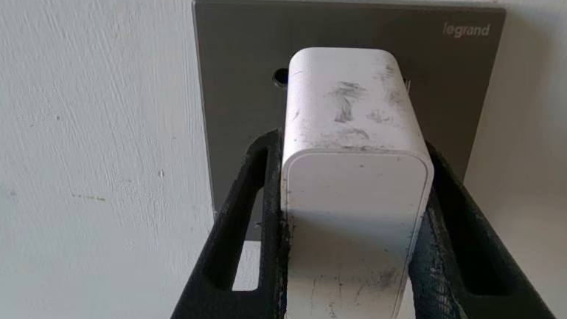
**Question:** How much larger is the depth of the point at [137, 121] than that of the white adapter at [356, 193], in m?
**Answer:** 0.074 m

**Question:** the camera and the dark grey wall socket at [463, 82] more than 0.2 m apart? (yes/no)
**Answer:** no

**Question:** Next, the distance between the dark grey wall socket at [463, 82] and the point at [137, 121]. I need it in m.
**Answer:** 0.110 m

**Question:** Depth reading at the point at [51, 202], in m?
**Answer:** 0.192 m

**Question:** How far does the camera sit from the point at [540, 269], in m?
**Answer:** 0.201 m

